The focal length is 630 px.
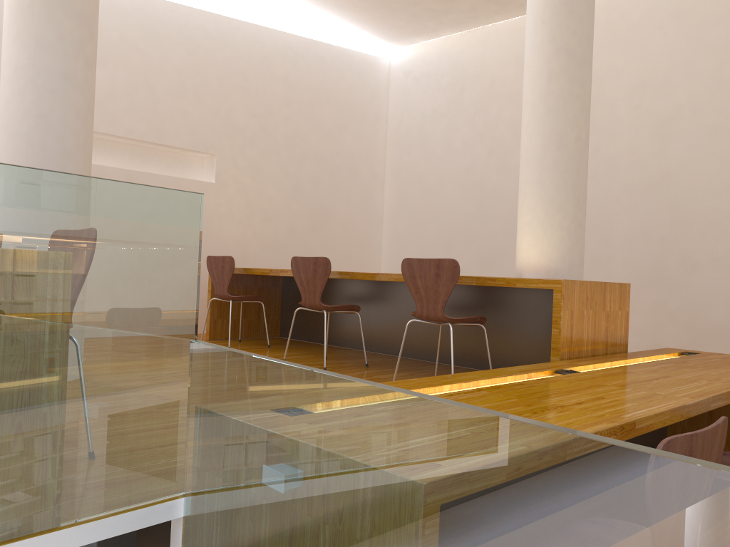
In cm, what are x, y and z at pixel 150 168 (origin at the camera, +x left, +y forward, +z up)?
(190, 559, 93)

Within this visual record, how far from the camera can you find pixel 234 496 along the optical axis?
4.60 ft

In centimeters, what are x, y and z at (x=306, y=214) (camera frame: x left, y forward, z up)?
(61, 655, 61)

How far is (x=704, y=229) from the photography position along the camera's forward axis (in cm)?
488

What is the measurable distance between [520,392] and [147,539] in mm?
1391

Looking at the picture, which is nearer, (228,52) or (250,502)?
(250,502)

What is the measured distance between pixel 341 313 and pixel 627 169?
2.70m

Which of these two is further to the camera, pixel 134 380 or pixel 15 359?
pixel 134 380

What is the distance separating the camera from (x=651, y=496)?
0.70 m

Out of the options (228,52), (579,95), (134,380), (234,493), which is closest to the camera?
(234,493)

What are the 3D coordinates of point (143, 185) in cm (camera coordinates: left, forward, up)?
(52, 149, 21)

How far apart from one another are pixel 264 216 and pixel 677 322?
149 inches

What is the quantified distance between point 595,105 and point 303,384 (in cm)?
513

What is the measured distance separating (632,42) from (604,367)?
141 inches

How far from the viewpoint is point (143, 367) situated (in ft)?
4.95

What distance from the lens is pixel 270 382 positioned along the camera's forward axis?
4.28 ft

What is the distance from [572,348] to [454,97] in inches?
167

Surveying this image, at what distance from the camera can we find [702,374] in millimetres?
2651

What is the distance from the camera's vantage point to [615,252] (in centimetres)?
538

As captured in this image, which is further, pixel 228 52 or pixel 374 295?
pixel 228 52

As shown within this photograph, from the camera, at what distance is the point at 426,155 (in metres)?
6.92

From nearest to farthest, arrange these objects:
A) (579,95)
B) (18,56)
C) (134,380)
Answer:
(134,380) → (18,56) → (579,95)

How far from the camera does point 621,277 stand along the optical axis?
5.33 m
